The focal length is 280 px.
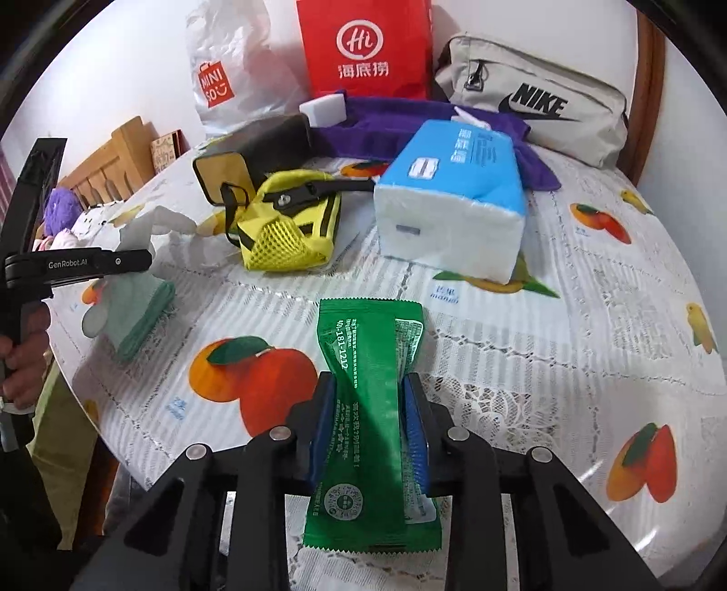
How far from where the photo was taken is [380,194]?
150 mm

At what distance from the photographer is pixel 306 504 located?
99 millimetres

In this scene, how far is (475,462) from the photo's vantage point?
64 millimetres

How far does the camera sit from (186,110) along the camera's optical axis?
0.56 metres

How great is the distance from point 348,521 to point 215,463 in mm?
50

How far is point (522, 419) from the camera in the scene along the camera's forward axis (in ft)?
0.38

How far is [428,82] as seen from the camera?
0.37 meters

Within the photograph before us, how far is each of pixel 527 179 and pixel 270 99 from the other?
18.68 inches

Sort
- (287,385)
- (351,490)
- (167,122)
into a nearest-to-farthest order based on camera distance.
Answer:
1. (351,490)
2. (287,385)
3. (167,122)

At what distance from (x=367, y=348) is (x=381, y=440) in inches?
1.68

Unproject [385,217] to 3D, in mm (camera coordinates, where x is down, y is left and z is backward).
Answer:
(-55, -10, -162)

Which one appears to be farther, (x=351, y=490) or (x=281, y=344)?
(x=281, y=344)

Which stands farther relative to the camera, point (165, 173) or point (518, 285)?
point (165, 173)

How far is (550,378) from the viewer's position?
125 millimetres

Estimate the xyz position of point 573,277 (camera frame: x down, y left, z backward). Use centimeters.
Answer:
(-2.3, -15.1, -16.7)

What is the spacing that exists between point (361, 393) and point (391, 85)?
0.52 metres

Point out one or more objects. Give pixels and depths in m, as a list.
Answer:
- green wet-wipe packet (375, 409): 0.105 m
- folded green cloth (136, 314): 0.161 m

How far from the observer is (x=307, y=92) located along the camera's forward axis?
0.44 m
